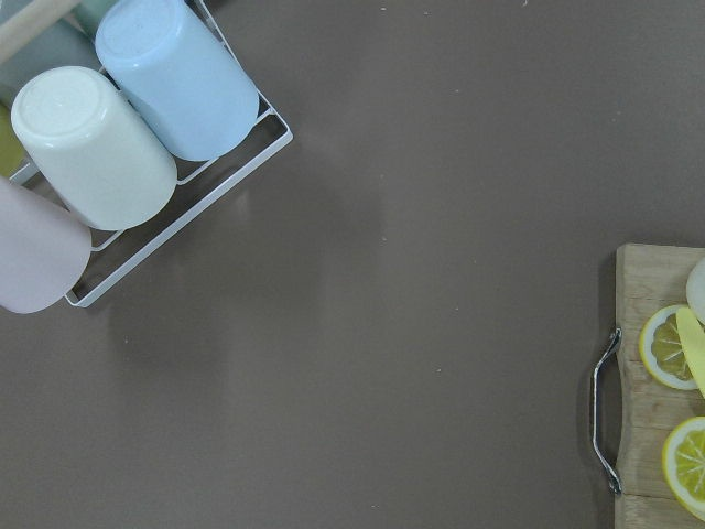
(1) What's the length of the vector from pixel 295,99 to the cup rack at 194,215 in cm?
Solution: About 13.0cm.
(2) What's the depth to the cup rack at 194,215 in cm?
Solution: About 42.2cm.
(3) Estimate the distance from the camera to pixel 697,430. (Unit: cm)
Solution: About 33.0cm.
(4) What's the camera's distance to pixel 290,219 in cm?
Solution: About 41.7cm.
(5) How much farther than pixel 618,320 is pixel 295,99 from the camera in cm?
Solution: About 6.6cm.
(6) i need the depth for pixel 458,146
(Unit: cm)
Solution: About 41.4cm.
(7) how far between pixel 458,146 and pixel 169,258
(Unit: cm)
Solution: About 25.3cm.
(8) Give the depth of pixel 169,258 relative to the camera. (Unit: cm)
Solution: About 42.1cm.
